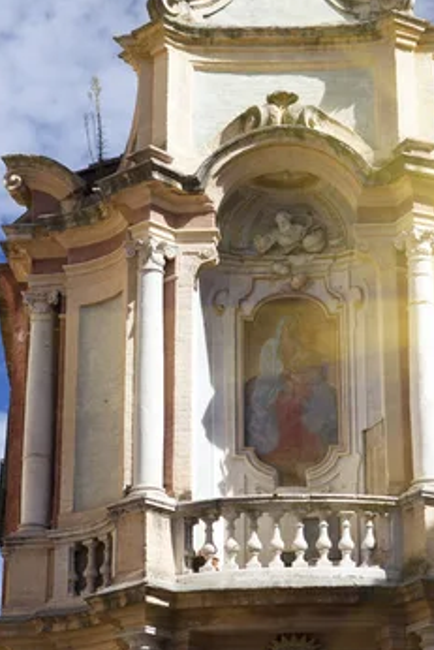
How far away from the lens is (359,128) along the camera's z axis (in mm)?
20793

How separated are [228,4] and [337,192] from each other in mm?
2835

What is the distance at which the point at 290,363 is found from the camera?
20541 millimetres

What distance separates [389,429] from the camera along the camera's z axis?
63.2 ft

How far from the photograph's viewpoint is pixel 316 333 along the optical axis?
67.7 ft

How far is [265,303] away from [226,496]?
281 cm

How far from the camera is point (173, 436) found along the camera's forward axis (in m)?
19.3

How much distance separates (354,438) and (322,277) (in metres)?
2.01

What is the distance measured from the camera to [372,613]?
18.3 metres

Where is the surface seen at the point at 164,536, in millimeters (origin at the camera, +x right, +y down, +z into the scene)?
(-544, 2191, 18570)

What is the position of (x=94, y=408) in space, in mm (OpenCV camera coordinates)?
(-1384, 948, 20312)

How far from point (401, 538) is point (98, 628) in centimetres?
334

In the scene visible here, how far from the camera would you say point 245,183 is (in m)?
20.6

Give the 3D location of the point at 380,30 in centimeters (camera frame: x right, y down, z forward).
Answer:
(193, -348, 2098)

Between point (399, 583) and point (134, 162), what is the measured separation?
18.6 ft

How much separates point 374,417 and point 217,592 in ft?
9.57

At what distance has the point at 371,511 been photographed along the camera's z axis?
18.6 m

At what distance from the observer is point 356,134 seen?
20734 mm
